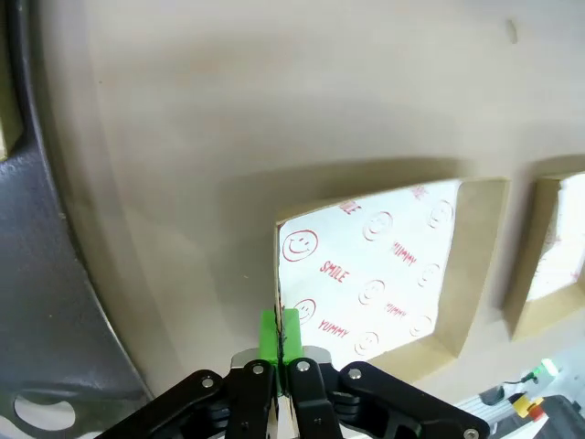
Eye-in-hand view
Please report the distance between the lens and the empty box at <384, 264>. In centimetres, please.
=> 18.6
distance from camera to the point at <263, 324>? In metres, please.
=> 0.130
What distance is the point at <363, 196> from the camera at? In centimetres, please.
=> 16.1
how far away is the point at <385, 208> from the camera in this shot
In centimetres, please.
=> 16.9
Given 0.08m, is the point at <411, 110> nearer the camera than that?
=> no
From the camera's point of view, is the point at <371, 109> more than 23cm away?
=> no
